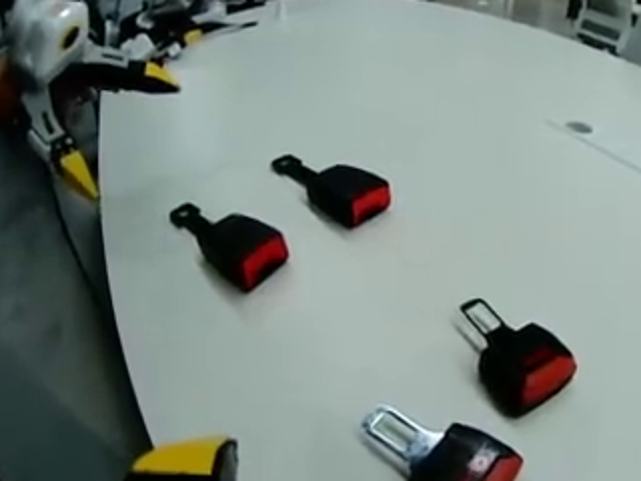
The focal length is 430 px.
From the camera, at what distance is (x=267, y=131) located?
549 millimetres

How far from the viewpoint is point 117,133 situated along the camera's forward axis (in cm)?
63.3

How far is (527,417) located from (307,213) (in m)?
0.26

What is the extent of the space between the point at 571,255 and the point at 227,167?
37.8 centimetres

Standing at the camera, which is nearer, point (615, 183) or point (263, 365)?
point (263, 365)

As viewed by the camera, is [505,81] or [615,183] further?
[505,81]

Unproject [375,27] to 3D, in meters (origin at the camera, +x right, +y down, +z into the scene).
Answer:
(0.114, -0.569, 1.032)

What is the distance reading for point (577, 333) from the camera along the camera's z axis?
10.12 inches

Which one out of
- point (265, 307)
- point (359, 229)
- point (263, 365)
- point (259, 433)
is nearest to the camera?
point (259, 433)

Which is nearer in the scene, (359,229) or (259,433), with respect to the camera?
(259,433)

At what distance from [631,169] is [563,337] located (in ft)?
1.03

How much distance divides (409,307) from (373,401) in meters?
0.08

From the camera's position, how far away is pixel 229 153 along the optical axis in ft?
1.68

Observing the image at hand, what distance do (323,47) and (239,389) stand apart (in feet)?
2.66

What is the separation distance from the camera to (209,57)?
925mm

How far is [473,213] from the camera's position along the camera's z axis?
37.4 centimetres

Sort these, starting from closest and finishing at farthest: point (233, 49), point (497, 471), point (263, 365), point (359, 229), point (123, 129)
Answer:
point (497, 471)
point (263, 365)
point (359, 229)
point (123, 129)
point (233, 49)

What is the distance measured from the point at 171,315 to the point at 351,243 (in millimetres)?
162

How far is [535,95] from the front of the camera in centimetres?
60.6

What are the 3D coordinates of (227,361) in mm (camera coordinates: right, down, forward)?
(-68, 81, 283)

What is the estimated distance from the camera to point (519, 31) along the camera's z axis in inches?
39.63

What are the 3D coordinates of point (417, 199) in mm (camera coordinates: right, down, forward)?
(92, -40, 399)

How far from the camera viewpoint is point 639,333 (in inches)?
9.64
